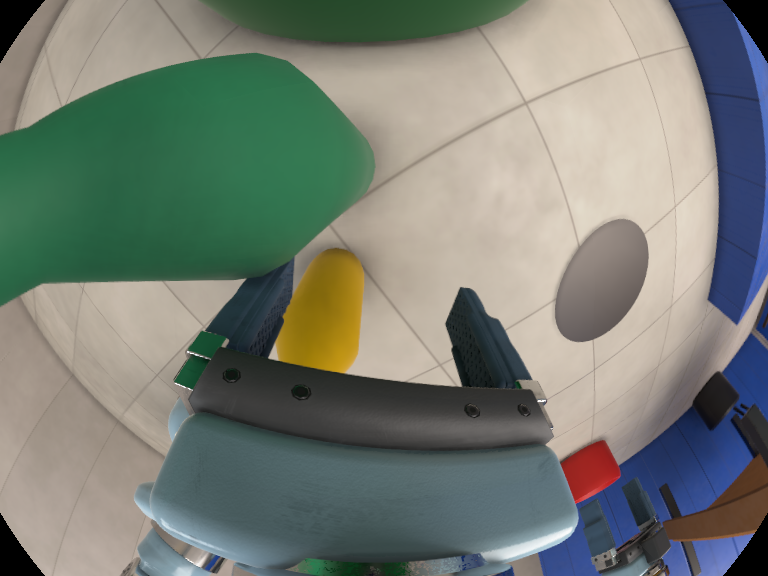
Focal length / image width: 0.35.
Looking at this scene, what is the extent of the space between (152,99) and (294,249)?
7.3 cm

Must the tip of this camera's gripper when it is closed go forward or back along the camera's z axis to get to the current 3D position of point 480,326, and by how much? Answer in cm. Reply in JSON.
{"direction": "back", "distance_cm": 3.4}

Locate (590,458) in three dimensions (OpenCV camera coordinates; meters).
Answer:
(0.819, 0.676, 0.684)

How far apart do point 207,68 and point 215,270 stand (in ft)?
0.20

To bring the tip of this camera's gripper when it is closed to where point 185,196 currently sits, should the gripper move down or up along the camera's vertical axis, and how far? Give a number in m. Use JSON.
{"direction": "up", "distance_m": 0.021}

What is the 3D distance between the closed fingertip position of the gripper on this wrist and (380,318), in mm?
245

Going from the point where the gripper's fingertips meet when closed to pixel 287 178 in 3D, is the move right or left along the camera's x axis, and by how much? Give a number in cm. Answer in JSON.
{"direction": "left", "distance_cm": 2.3}

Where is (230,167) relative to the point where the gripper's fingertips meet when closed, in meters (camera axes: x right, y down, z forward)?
(-0.031, -0.030, -0.103)

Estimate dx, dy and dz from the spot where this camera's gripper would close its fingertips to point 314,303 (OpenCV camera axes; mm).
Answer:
(-52, 11, 63)

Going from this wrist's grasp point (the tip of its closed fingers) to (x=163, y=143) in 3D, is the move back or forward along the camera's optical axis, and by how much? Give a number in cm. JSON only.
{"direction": "back", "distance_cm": 11.9}

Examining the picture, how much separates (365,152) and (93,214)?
0.18 meters

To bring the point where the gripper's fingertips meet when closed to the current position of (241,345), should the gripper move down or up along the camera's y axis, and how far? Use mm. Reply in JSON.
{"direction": "down", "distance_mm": 17}

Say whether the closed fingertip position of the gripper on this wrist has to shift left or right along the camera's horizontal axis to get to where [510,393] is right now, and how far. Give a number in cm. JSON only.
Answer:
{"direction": "right", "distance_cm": 4.3}

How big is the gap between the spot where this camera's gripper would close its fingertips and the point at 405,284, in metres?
0.22

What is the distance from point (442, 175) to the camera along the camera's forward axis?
297 mm

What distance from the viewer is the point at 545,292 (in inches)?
14.97

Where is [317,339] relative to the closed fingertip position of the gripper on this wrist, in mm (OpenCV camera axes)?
(-45, 36, 40)

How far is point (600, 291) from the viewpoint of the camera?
37.9cm

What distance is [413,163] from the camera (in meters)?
0.29

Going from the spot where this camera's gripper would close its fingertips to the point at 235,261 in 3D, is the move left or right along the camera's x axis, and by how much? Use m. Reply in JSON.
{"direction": "left", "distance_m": 0.041}
